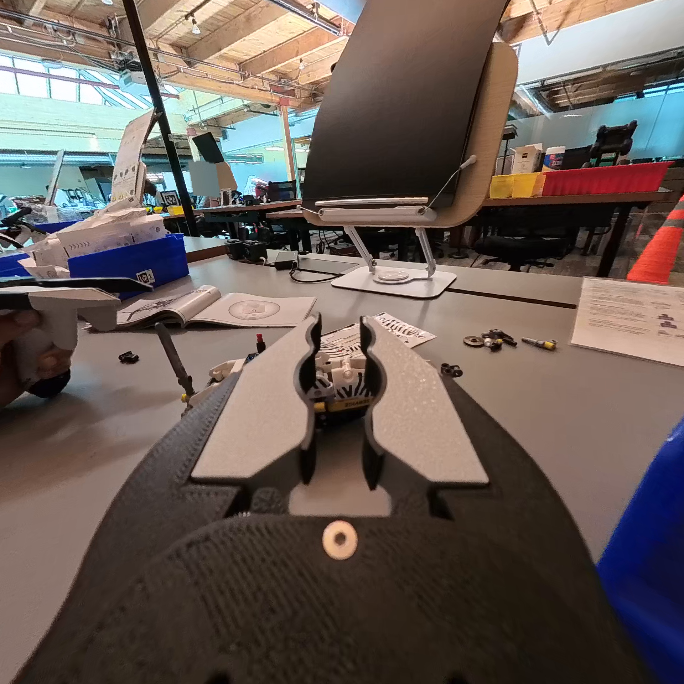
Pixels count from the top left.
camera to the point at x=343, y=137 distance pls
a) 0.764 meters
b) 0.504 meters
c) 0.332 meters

b) 0.504 meters

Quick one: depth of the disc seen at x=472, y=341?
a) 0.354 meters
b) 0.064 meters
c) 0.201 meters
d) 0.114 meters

a) 0.354 meters

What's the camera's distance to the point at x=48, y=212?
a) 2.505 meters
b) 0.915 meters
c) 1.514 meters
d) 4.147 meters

c) 1.514 meters

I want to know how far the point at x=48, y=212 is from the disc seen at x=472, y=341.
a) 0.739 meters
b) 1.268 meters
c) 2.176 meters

c) 2.176 meters

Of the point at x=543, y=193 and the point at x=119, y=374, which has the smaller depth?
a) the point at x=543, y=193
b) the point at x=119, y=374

b) the point at x=119, y=374

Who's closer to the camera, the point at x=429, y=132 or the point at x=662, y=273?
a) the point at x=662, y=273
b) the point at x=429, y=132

b) the point at x=429, y=132

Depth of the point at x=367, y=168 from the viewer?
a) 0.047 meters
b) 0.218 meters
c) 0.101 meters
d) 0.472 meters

d) 0.472 meters

